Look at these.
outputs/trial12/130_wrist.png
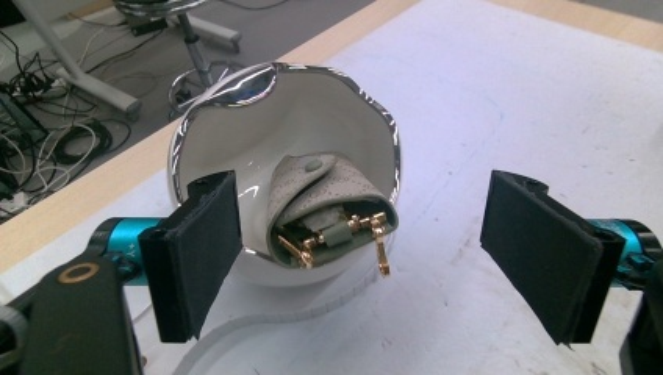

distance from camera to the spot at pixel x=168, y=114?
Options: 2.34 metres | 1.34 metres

1.34 metres

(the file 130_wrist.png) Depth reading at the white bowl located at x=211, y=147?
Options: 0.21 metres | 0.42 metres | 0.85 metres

0.21 metres

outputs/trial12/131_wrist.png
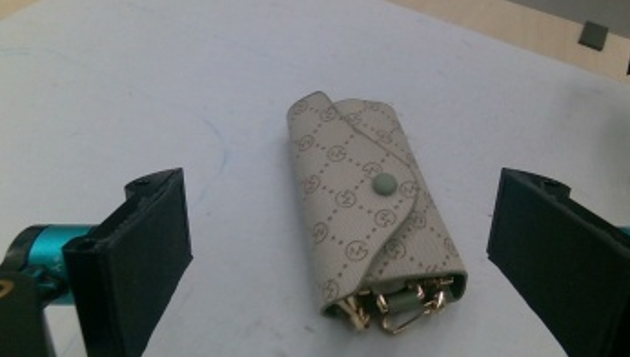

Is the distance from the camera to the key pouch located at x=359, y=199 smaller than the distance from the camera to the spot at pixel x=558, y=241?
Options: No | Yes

No

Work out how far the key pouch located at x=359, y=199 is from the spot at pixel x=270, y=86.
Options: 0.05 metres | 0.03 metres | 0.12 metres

0.12 metres

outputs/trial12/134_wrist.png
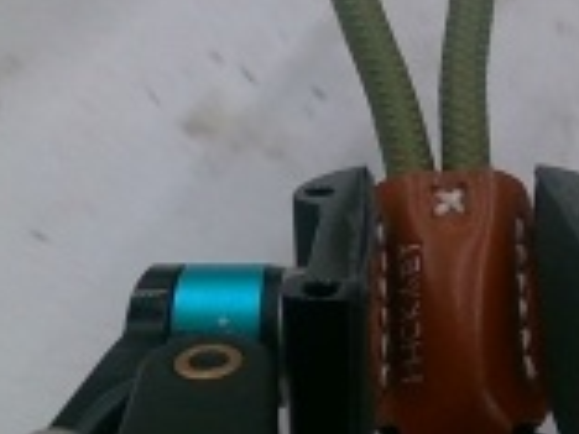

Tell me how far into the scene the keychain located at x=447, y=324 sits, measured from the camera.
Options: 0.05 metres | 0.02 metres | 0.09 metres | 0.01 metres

0.09 metres

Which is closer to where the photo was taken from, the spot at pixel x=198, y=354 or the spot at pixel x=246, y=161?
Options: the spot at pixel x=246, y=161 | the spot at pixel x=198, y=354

the spot at pixel x=198, y=354

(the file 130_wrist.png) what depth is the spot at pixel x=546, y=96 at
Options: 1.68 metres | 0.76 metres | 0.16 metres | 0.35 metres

0.35 metres

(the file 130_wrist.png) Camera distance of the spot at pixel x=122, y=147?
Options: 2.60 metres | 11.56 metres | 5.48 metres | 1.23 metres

1.23 metres

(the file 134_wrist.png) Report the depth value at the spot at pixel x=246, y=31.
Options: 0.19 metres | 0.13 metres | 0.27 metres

0.19 metres

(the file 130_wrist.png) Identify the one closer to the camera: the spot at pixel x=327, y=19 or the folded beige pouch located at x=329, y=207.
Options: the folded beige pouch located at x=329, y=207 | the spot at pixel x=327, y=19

the folded beige pouch located at x=329, y=207

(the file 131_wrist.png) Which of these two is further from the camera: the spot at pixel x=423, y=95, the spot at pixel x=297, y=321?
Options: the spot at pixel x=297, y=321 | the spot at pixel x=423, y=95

the spot at pixel x=423, y=95

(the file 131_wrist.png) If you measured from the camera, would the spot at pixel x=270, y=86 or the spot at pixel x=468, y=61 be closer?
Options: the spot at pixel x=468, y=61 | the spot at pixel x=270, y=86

the spot at pixel x=270, y=86

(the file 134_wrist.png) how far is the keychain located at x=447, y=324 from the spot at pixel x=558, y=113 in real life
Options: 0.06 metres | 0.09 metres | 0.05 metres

0.09 metres

